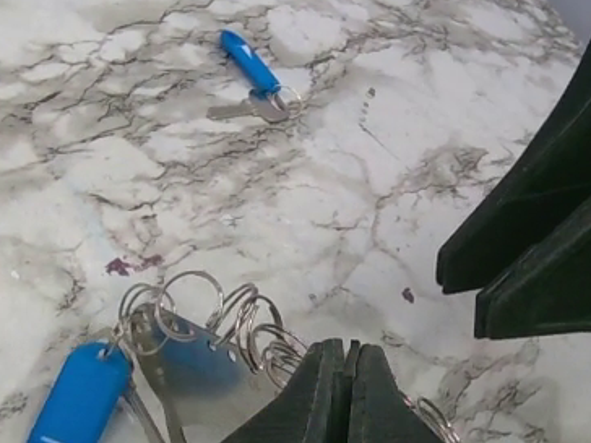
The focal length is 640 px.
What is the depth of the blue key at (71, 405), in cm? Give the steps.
Actual size ~ 2.3 cm
Edges: (49, 394), (107, 423)
Size in pixels = sqrt((107 - 49)**2 + (423 - 394)**2) = 65 px
Distance = focal length * actual size / size in pixels = 640 * 2.3 / 65 = 22.6 cm
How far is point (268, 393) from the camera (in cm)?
27.7
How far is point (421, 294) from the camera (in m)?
0.358
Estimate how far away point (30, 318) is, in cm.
23.9
